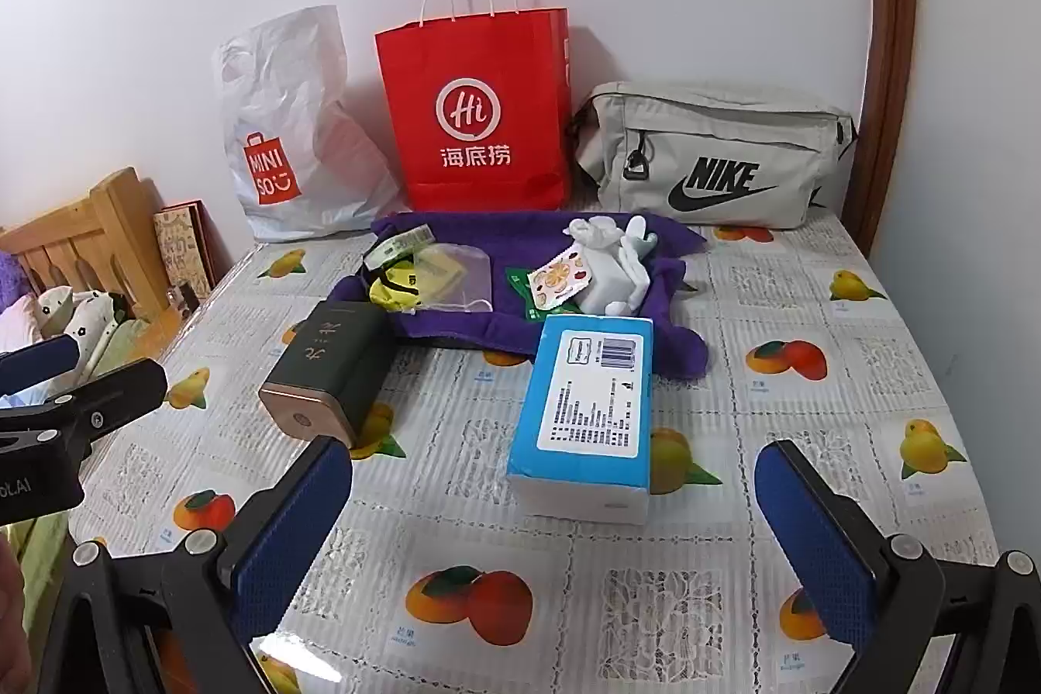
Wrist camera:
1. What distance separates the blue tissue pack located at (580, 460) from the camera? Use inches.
11.2 inches or so.
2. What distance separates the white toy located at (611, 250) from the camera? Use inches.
18.9 inches or so.
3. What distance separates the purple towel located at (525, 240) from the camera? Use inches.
23.2 inches or so.
